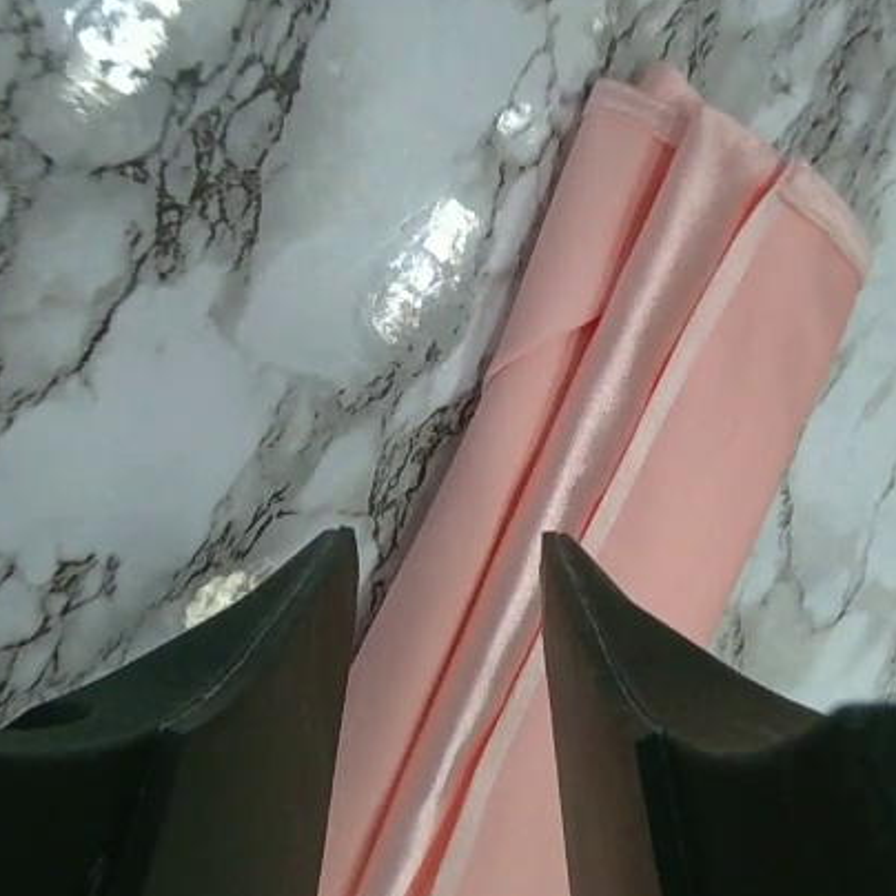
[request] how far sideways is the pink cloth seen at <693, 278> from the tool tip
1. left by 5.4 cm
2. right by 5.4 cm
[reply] 2.
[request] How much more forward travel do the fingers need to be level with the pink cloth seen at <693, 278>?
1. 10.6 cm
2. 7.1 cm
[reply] 2.
